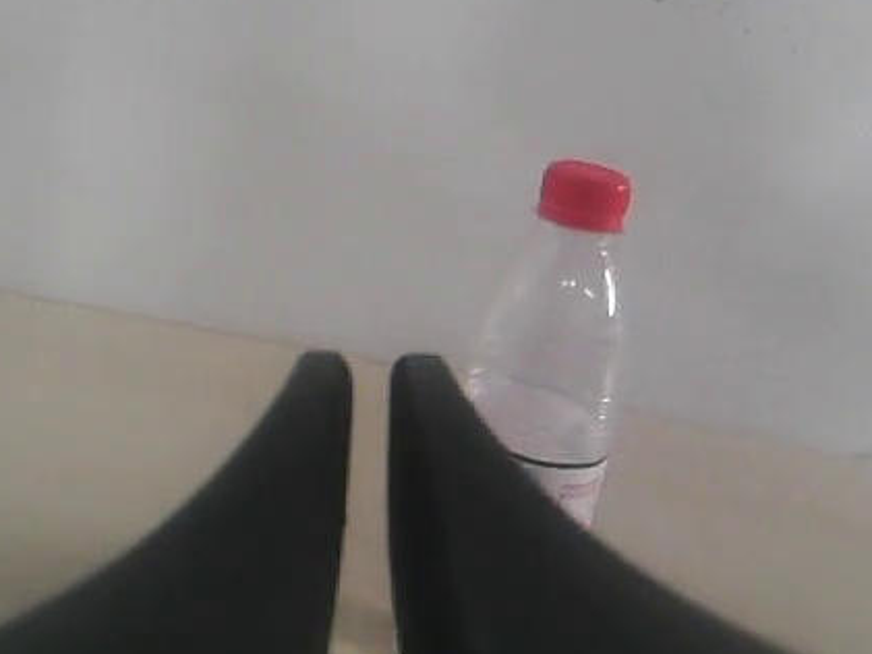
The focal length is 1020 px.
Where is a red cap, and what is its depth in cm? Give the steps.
Position in the image: (587, 195)
Edge pixels: (541, 188), (629, 204)
Span in the image = √((629 - 541)² + (204 - 188)²) = 89 px
True span ≈ 3.3 cm
Distance = focal length · true span / span in the image = 1020 · 3.3 / 89 = 37.8 cm
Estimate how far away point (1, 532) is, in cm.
48.3
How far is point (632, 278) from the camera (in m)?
0.708
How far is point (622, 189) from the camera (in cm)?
37.9
